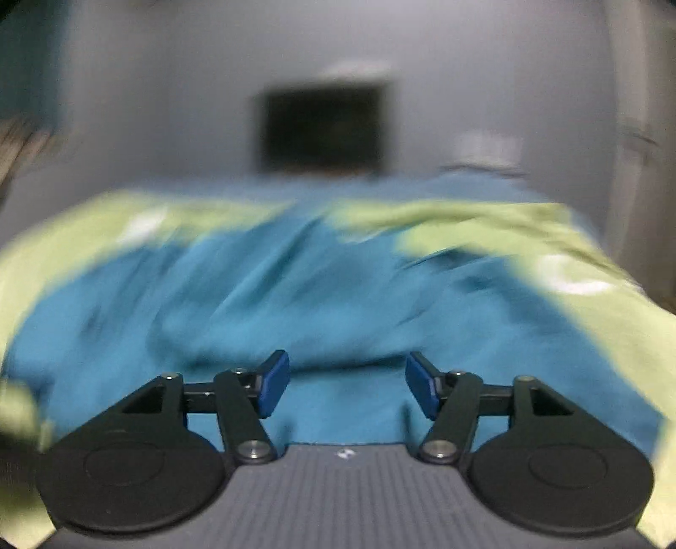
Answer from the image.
i need the depth for point (472, 69) 4.4 feet
i need the depth for point (501, 94) 4.5 feet
i need the depth for point (346, 44) 4.8 feet
i need the depth for point (320, 196) 2.7 feet
i need the depth for point (498, 106) 4.6 feet
i need the depth for point (411, 213) 1.8 feet
